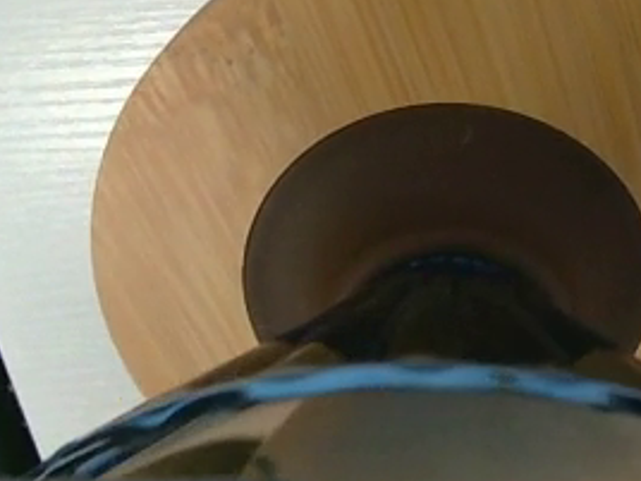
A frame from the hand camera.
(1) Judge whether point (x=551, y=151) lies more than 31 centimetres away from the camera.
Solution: no
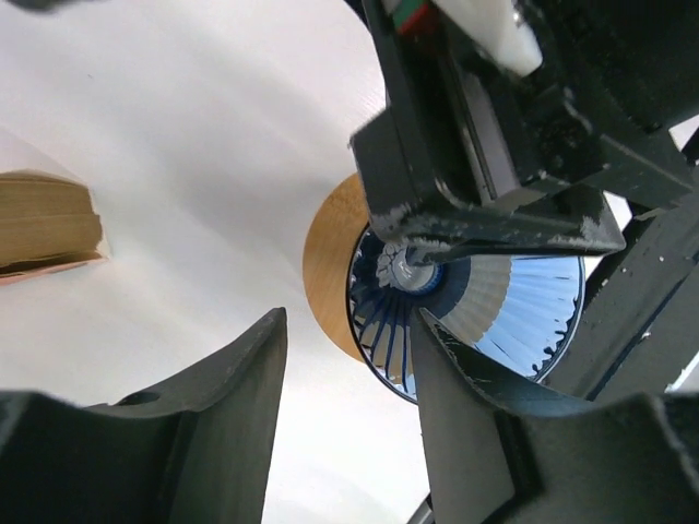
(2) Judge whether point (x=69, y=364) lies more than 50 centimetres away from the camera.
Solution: no
